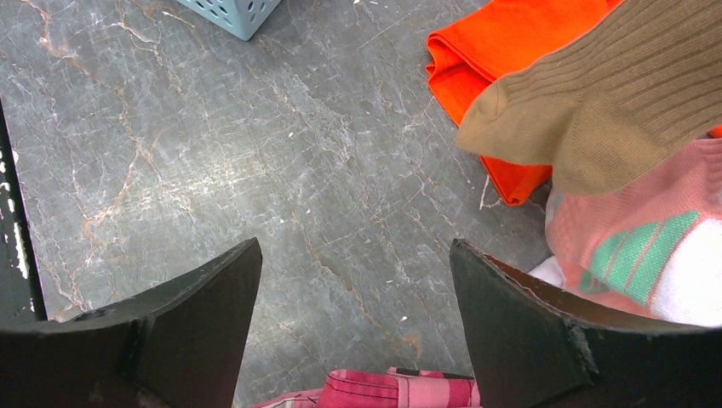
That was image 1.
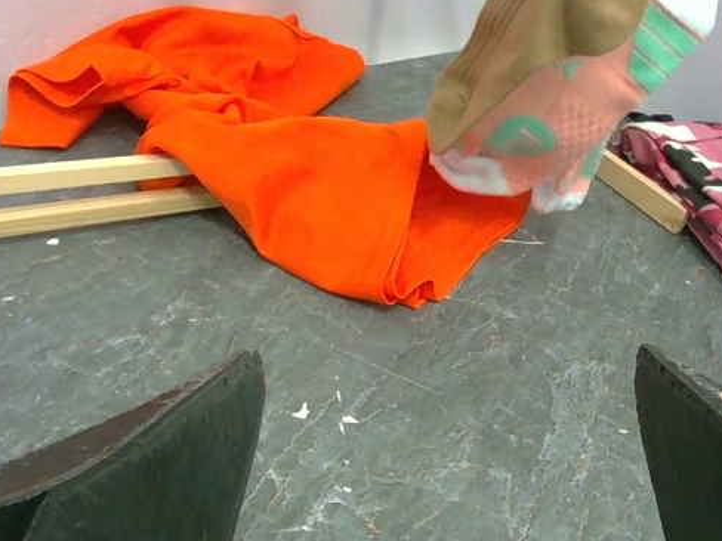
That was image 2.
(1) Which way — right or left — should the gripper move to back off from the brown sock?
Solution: left
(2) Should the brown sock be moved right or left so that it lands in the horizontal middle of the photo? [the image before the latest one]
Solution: left
